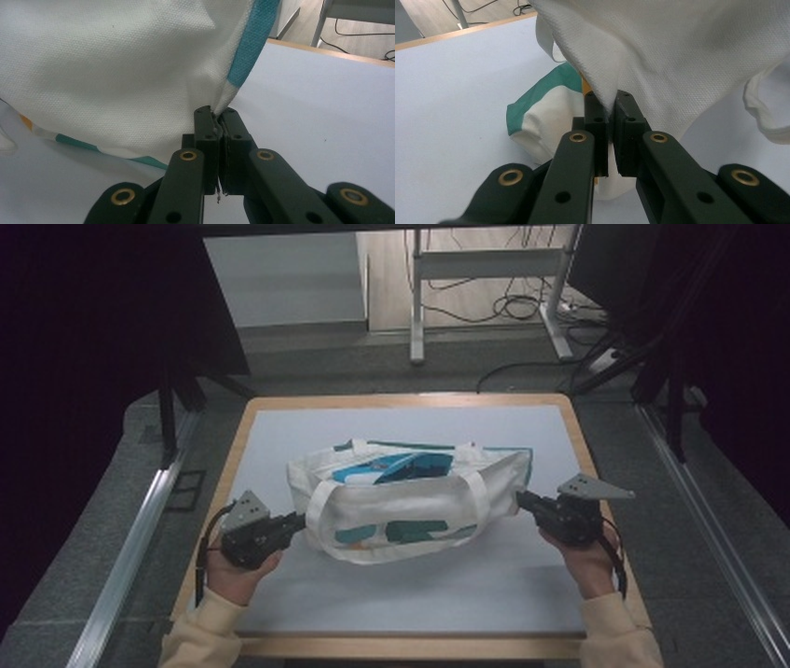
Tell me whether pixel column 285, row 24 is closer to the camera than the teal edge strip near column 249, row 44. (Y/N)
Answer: N
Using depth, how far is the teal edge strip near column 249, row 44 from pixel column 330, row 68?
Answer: 31.0 centimetres
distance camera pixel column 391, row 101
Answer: 26.7 centimetres
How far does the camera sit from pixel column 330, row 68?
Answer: 32.8 centimetres
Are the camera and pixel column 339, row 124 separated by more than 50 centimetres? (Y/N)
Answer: N
